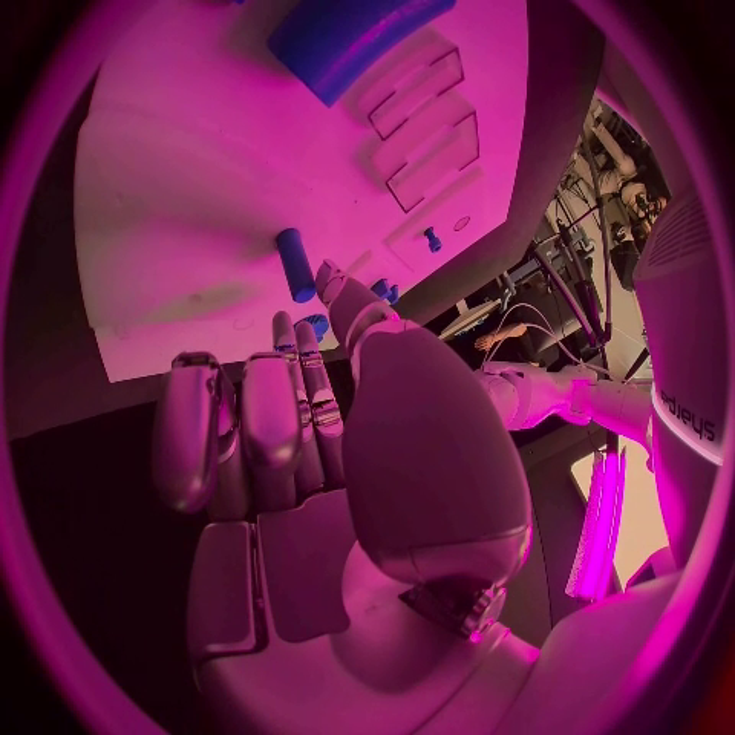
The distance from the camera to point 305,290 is 11 cm.
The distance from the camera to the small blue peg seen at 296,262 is 12 cm.
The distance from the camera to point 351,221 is 15 cm.
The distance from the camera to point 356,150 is 10 cm.
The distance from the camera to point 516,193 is 19 cm.
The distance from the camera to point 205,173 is 7 cm.
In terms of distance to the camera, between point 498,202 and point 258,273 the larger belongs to point 498,202.
